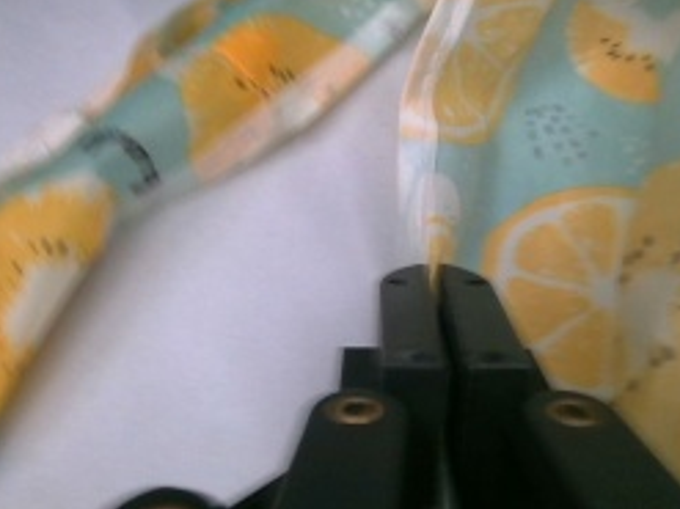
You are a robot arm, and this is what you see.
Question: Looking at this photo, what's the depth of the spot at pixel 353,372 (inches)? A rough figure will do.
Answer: 3

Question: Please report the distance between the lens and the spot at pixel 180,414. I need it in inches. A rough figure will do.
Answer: 4

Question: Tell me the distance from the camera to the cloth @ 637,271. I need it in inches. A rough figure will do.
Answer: 4

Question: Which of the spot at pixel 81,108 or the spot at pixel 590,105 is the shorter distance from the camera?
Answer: spot at pixel 590,105

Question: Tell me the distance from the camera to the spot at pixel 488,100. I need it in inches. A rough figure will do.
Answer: 4

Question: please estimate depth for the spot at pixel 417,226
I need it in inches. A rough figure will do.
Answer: 4

